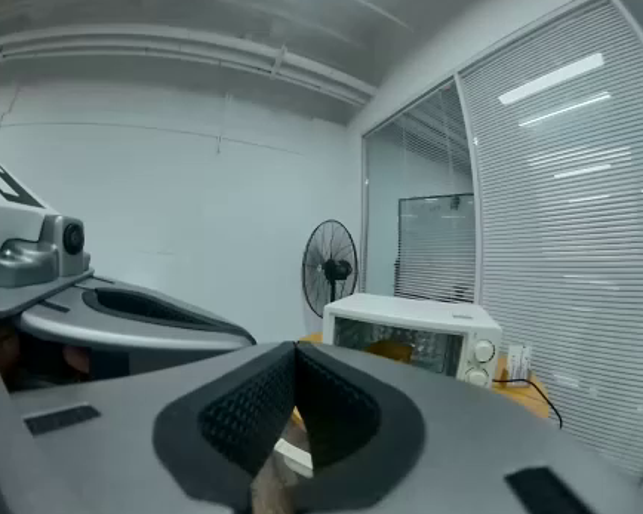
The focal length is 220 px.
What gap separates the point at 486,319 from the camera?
0.472m

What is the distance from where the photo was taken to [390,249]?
1.798 m

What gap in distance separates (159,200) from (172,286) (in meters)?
0.725

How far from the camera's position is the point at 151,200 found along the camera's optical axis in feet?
4.926

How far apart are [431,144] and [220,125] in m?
1.802

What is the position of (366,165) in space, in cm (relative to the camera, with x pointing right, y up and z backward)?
(45.1, 88.5, -204.9)

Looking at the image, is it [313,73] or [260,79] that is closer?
[313,73]

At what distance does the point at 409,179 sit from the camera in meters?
1.593

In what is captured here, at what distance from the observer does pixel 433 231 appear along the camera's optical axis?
55.95 inches

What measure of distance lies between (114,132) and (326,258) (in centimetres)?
219.1

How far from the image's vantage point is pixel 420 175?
59.29 inches

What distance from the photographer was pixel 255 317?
6.279ft

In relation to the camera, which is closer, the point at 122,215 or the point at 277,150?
the point at 122,215

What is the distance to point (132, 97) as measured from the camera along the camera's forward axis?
1.312m

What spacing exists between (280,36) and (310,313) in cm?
276.1

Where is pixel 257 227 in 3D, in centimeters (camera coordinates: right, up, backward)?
(-56.8, 25.8, -190.1)

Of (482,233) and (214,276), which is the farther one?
(214,276)
